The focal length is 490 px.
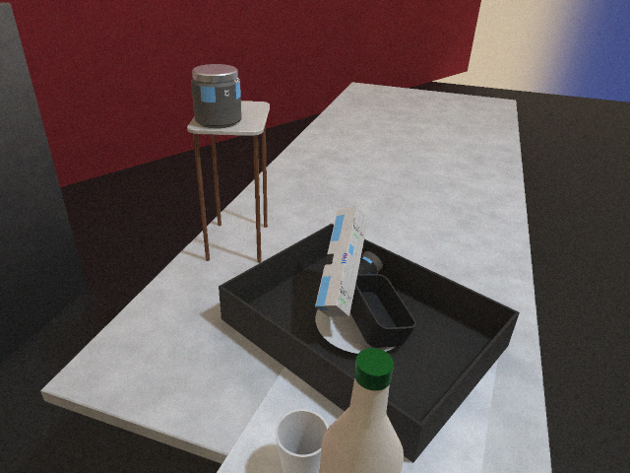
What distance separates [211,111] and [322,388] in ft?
1.63

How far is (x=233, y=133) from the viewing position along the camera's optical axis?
85.7 cm

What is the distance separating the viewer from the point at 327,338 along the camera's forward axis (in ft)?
2.65

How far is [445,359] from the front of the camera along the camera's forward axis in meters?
0.80

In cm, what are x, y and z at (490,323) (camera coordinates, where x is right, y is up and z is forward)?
(30.1, -14.9, 84.1)

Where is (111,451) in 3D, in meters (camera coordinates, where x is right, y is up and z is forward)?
(-0.559, -0.591, 1.319)

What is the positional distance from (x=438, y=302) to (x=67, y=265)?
143.7 cm

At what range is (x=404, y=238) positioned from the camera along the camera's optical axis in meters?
1.12

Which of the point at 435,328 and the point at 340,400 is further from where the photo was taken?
the point at 435,328

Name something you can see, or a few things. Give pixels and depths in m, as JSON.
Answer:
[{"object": "tray", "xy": [383, 310], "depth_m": 0.850}, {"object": "box", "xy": [343, 262], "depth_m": 0.794}, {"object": "jar", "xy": [216, 96], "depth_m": 0.827}, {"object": "cup", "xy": [300, 439], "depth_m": 0.634}]

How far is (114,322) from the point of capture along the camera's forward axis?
2.794 ft

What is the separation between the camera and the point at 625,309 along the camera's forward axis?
1928 millimetres

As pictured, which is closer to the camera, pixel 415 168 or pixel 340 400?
pixel 340 400

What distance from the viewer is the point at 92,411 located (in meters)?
0.70

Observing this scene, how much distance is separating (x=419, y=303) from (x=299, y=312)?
9.02 inches

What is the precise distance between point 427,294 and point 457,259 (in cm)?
18.9

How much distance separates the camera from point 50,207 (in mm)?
1640
